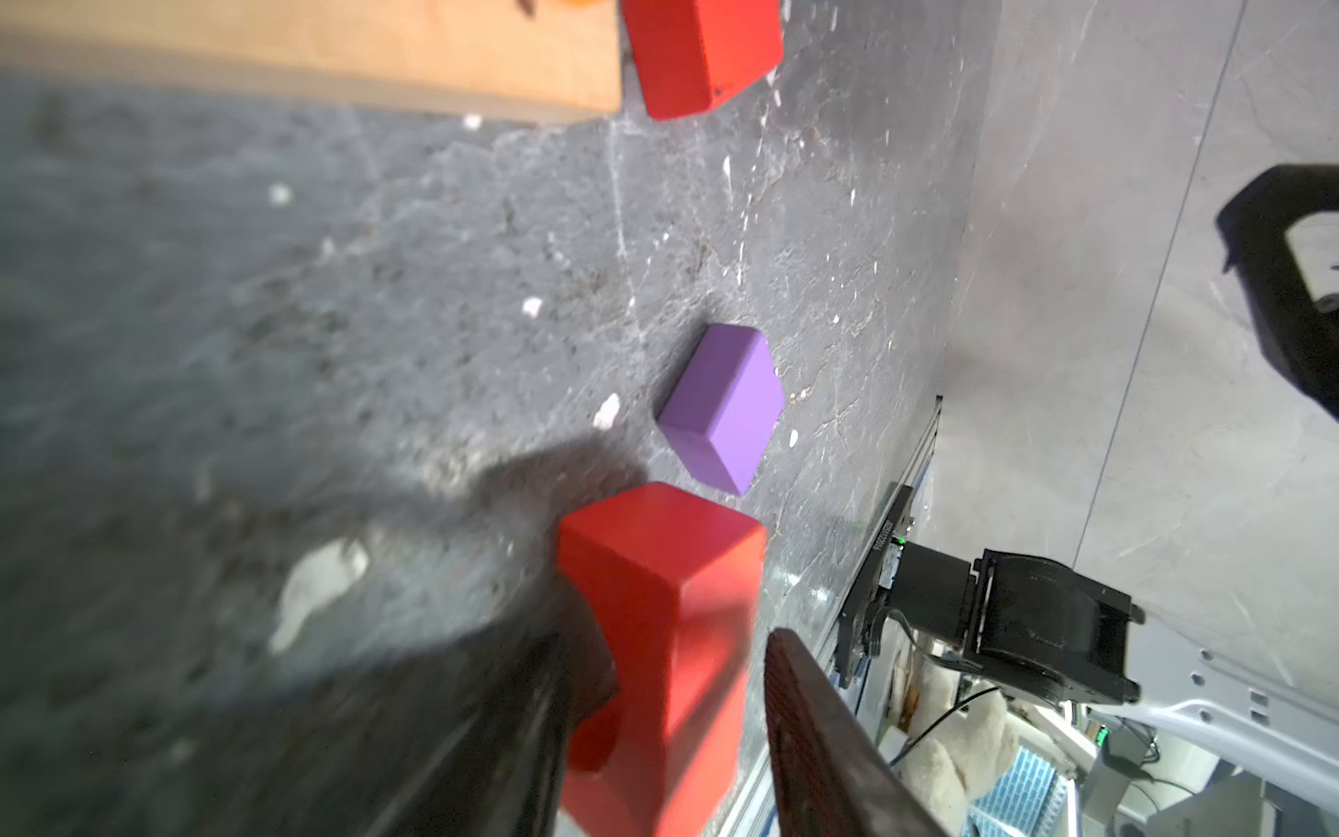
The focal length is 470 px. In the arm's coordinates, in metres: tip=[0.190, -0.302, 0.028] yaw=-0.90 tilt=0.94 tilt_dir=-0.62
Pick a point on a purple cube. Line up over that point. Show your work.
Purple cube: pixel (722, 411)
Spot straight below the gripper: (665, 666)
Gap right in the picture ≈ 0.025 m
Gap up in the picture ≈ 0.044 m
Picture right, in the arm's axes = (cos(yaw), sin(yaw)) = (cos(-0.90), sin(-0.90)) = (0.622, -0.783)
Picture up, in the arm's axes = (-sin(yaw), cos(yaw)) = (0.783, 0.622)
Move = gap right · picture right + gap up · picture up = 0.025 · (0.622, -0.783) + 0.044 · (0.783, 0.622) = (0.050, 0.008) m
New position = tip + move = (0.190, -0.302) + (0.050, 0.008) = (0.240, -0.294) m
Distance to move = √(0.050² + 0.008²) = 0.051 m
Lined up before moving (within 0.02 m)? 0.051 ≥ 0.02, so no
